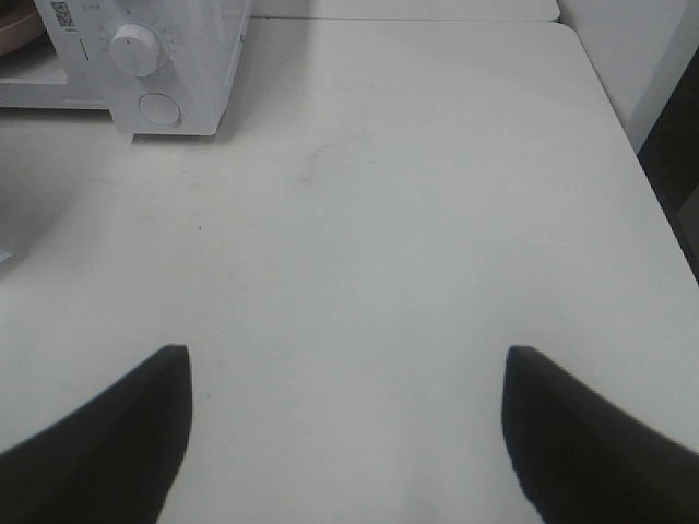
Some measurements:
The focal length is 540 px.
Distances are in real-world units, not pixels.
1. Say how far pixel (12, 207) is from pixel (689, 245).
64.0 cm
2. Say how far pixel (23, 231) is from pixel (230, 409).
24.7 cm
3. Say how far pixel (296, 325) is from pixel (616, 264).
25.8 cm
